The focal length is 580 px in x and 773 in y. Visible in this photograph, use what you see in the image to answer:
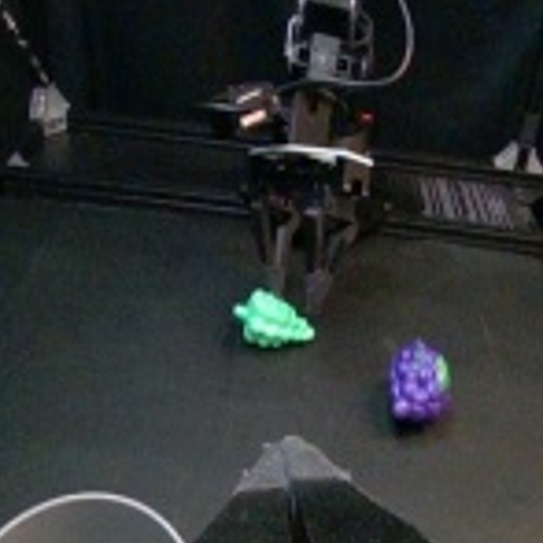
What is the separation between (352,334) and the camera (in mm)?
652

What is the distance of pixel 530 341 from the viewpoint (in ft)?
2.16

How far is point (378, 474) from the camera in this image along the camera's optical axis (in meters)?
0.52

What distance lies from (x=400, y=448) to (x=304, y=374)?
11.6 centimetres

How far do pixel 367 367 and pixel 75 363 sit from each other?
307 millimetres

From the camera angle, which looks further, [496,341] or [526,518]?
[496,341]

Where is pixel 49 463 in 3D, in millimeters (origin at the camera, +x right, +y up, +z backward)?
(-197, -128, -500)

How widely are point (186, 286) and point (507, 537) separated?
40.7cm

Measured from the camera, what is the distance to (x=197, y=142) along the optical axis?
98.0 centimetres

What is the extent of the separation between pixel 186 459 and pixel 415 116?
66.0 cm

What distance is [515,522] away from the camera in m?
0.48

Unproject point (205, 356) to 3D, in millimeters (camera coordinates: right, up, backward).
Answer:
(-71, -68, -610)

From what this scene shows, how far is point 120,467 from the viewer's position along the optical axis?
0.50 m

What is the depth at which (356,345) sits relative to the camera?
25.13 inches

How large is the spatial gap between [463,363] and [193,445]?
30.2 centimetres

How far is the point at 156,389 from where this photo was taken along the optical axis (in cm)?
57.3

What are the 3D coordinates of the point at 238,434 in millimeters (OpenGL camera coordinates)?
(-31, -115, -536)

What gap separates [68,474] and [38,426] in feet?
0.20

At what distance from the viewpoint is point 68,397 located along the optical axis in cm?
56.1

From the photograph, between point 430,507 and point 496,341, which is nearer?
point 430,507
